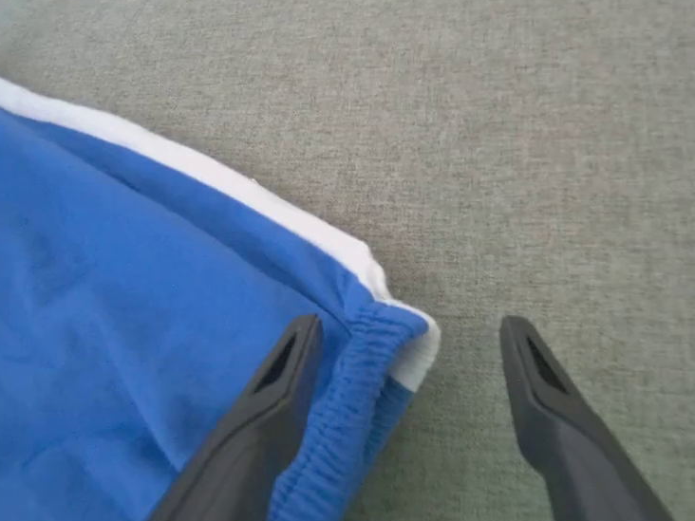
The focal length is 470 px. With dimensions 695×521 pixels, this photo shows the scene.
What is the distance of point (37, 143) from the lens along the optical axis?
0.687ft

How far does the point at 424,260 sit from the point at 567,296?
0.05 metres

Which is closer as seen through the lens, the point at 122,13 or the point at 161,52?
the point at 161,52

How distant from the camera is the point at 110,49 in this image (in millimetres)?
241

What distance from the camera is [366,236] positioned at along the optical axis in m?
0.16

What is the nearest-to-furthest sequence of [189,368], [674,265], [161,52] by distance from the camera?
1. [674,265]
2. [189,368]
3. [161,52]

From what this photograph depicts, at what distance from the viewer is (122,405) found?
15.7 centimetres

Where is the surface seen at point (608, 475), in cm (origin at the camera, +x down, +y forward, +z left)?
(3.1, 6.2, -3.7)

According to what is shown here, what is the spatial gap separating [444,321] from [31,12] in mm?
296

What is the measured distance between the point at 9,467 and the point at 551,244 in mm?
190

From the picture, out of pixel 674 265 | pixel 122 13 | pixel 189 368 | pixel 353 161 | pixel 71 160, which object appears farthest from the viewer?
pixel 122 13

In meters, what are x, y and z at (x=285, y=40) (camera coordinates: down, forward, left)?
(-0.096, 0.208, 0.027)

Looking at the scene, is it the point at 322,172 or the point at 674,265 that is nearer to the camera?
the point at 674,265

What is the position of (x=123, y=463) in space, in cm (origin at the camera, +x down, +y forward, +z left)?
(6.1, 14.9, 6.7)

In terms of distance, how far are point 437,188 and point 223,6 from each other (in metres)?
0.15

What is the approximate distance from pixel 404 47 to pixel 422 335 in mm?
121

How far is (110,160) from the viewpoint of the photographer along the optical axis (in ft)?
0.65

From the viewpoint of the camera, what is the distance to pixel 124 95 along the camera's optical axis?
223mm

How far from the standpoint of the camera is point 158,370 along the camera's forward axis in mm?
152

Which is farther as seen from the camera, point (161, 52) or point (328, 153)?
point (161, 52)

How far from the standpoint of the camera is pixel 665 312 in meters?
0.12

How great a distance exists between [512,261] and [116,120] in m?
0.17

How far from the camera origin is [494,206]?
15.0 cm
